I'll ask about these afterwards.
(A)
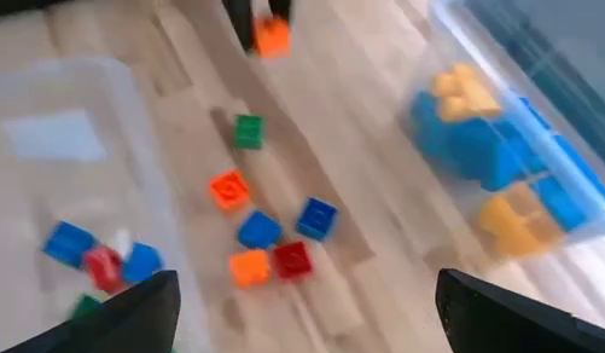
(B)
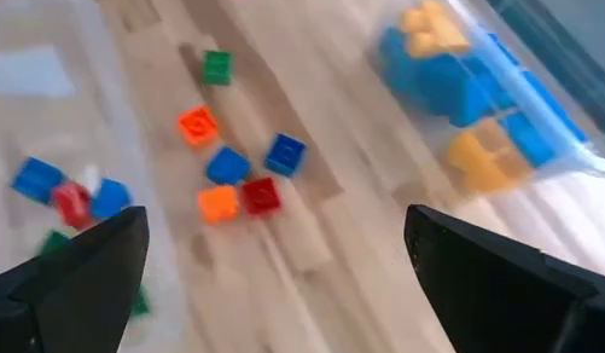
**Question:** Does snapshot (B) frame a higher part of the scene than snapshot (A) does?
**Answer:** no

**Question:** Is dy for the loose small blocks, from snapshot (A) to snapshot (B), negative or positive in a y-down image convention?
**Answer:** negative

